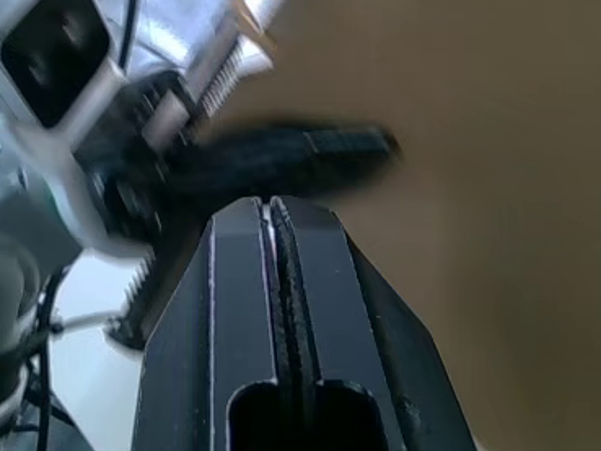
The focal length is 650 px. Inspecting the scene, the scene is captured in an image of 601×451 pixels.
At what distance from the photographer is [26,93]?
0.170m

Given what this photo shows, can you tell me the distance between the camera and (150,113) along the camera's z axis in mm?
192

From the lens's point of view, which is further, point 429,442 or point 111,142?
point 111,142

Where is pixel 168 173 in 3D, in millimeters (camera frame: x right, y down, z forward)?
(-40, -16, 193)

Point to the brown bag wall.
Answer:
(549, 93)

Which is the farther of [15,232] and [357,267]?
[15,232]

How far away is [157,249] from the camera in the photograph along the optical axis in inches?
7.80

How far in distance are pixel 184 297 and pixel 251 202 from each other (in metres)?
0.020

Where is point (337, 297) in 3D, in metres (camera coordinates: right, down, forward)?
(0.004, 0.008, 0.072)

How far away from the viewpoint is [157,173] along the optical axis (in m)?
0.194

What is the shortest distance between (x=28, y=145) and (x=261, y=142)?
0.253 ft

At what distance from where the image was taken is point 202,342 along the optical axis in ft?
0.221

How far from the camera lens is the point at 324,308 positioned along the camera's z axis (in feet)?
0.233

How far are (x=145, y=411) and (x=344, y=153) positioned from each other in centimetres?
9.6

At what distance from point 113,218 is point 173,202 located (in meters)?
0.023

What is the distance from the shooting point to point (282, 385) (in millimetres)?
64

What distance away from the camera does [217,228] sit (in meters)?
0.082
